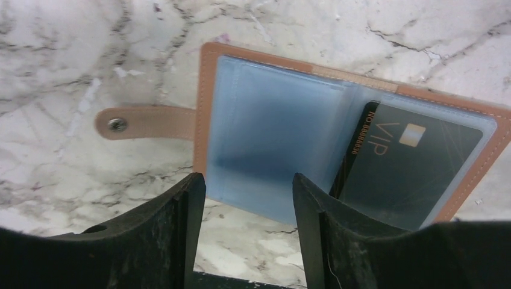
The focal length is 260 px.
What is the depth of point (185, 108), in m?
0.160
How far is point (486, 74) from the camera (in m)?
0.119
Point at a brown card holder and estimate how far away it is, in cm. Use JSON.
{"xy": [155, 121], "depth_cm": 16.8}
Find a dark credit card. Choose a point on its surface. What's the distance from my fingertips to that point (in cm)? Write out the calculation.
Where the fingertips would meet: pixel (247, 179), depth ≈ 14.9 cm
Dark credit card: pixel (403, 165), depth ≈ 13.8 cm
Ahead = object depth - fingertip depth = 13.8 - 14.9 = -1.1 cm
Right of the fingertips ≈ 8.3 cm
Down from the fingertips ≈ -0.9 cm
Distance = sqrt(ahead^2 + right^2 + down^2) = sqrt((-1.1)^2 + 8.3^2 + (-0.9)^2) = 8.4 cm
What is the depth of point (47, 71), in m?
0.169
